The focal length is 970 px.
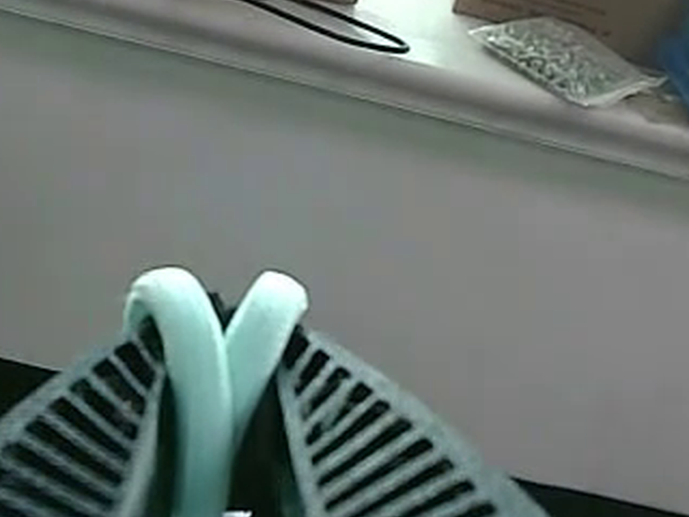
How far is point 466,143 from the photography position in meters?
0.487

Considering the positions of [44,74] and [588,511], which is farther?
[588,511]

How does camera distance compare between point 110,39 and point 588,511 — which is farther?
point 588,511

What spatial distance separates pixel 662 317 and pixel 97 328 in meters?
0.322

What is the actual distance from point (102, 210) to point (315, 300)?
0.129 metres

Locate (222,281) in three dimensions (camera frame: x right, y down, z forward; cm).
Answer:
(-6.9, 1.3, 54.7)

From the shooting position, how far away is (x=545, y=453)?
61.8 cm

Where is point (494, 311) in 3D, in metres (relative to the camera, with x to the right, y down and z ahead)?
(0.084, 0.029, 0.552)

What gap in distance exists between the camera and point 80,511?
9.6cm

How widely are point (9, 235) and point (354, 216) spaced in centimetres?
19.4

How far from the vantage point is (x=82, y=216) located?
0.526 meters

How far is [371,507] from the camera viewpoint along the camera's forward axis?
97 mm

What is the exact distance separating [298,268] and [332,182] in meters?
0.061

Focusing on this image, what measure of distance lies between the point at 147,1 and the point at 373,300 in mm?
210

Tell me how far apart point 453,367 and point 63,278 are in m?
0.232

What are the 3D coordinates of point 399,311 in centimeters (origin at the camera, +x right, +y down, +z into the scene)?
(3.1, 3.0, 55.5)

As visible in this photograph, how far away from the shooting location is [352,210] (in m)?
0.514

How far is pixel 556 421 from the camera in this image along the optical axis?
601mm

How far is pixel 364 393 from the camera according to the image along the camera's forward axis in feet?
0.377

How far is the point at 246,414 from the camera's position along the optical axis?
0.401ft

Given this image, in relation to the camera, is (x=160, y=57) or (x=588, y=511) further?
(x=588, y=511)
